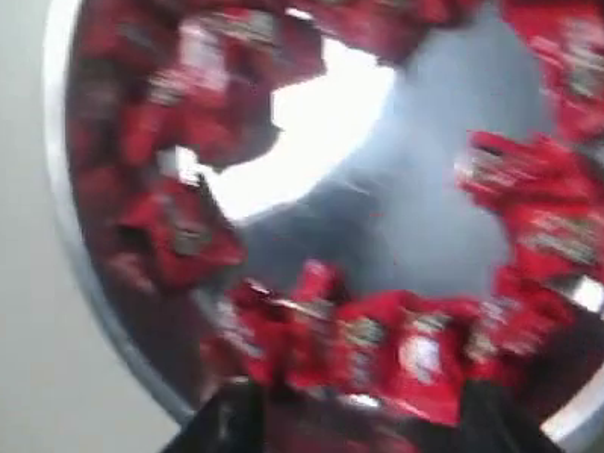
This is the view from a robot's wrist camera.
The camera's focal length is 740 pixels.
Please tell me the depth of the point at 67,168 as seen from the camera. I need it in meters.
0.293 m.
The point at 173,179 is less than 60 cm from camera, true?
Yes.
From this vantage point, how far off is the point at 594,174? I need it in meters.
0.225 m.
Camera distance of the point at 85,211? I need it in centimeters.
29.4 cm.
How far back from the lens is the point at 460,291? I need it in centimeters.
25.4 cm.
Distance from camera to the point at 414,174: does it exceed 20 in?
No.
